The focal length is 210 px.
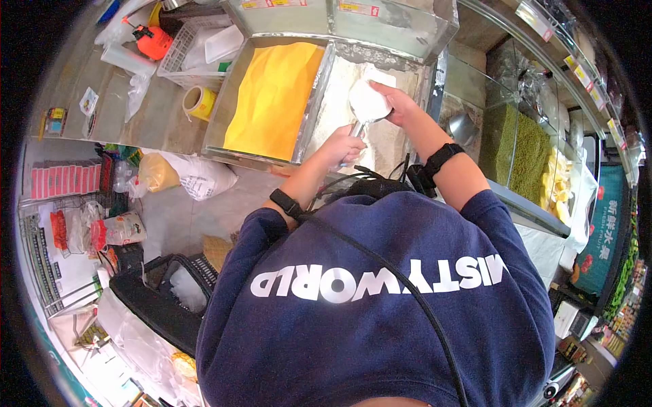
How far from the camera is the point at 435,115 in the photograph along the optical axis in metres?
0.452

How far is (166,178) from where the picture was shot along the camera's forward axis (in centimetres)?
109.0

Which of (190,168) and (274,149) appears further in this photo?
(190,168)

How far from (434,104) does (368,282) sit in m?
0.492

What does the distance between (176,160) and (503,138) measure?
173.2 cm

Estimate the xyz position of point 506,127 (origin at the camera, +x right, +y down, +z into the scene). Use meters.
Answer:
(0.591, -0.294, 0.488)

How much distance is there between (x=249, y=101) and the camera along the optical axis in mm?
589

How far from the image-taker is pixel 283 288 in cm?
16.9

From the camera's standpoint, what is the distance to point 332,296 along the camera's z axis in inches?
6.75

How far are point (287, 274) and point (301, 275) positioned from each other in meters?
0.016

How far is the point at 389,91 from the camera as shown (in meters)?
0.340

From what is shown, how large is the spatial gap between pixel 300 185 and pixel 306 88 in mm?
387

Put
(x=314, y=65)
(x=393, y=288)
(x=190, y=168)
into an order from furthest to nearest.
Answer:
(x=190, y=168) > (x=314, y=65) > (x=393, y=288)

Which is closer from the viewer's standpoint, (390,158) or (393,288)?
(393,288)

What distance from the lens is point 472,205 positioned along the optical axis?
25.0 centimetres

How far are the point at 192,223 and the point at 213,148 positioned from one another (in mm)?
1211

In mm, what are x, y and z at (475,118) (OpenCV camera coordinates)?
(555, -375, 623)

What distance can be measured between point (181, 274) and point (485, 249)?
1.575 meters

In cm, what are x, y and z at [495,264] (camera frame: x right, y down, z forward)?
(16.0, 5.1, 15.8)

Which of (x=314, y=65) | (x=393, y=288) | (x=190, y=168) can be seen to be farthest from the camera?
(x=190, y=168)

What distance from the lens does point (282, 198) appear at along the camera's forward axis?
34.1cm

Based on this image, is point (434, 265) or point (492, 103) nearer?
point (434, 265)

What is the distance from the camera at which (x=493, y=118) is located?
1.869ft
